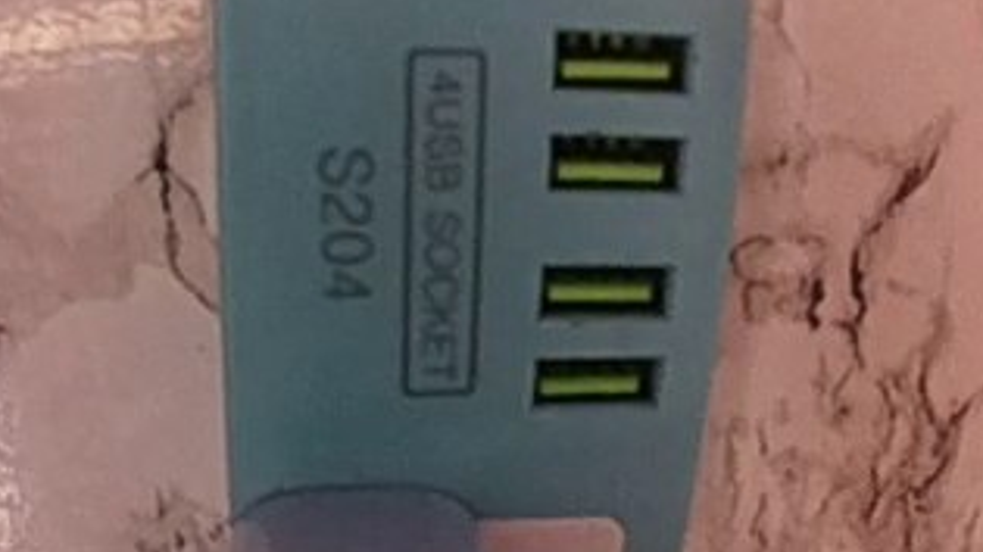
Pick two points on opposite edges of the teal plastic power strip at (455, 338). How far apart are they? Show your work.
Physical size ~ 4.9 cm
Edge pixels: (225, 323), (711, 356)
Apparent size = sqrt((711 - 225)**2 + (356 - 323)**2) = 487 px
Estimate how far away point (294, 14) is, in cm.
9.3
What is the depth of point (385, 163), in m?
0.098
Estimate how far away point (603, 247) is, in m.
0.101
